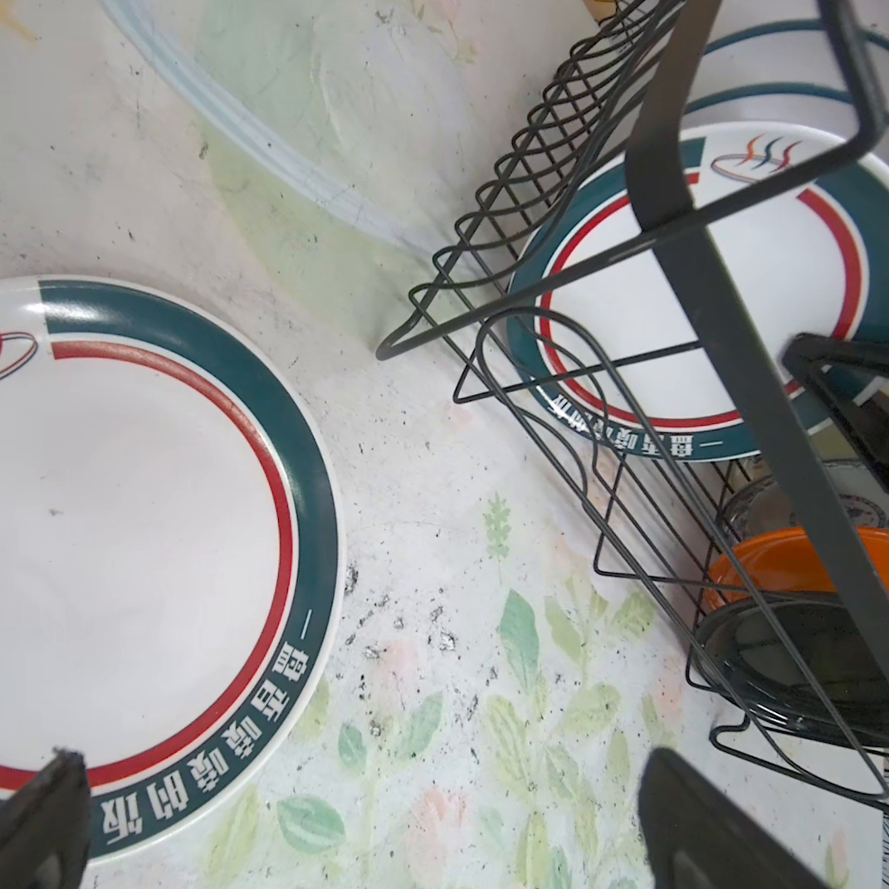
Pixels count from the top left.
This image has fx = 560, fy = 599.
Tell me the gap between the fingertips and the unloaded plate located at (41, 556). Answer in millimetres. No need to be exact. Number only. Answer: 150
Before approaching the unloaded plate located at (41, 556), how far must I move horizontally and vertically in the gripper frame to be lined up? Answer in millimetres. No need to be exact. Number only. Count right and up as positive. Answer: -110, -24
